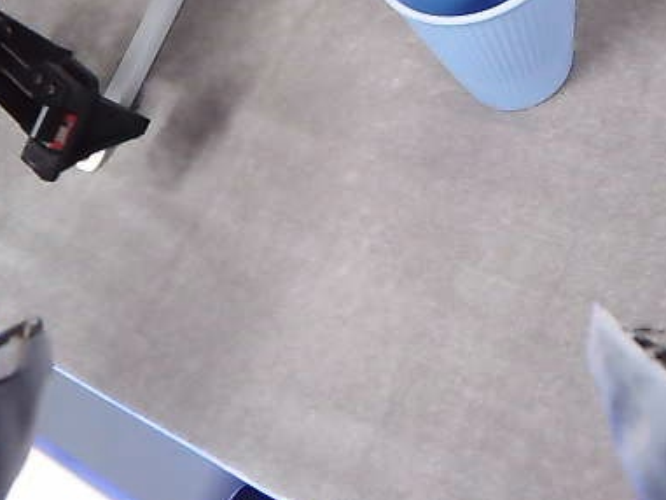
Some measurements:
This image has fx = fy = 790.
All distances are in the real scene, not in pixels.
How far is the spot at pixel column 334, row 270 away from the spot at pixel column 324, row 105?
3.8 in
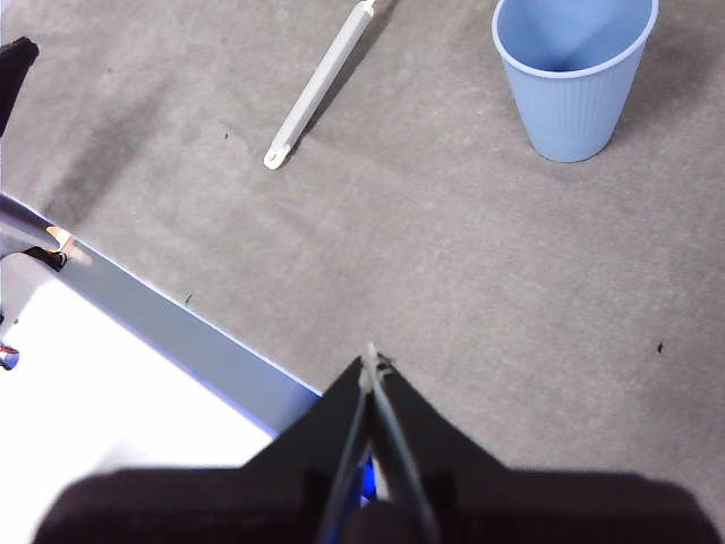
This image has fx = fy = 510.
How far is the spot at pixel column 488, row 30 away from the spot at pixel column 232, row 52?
9.9 in
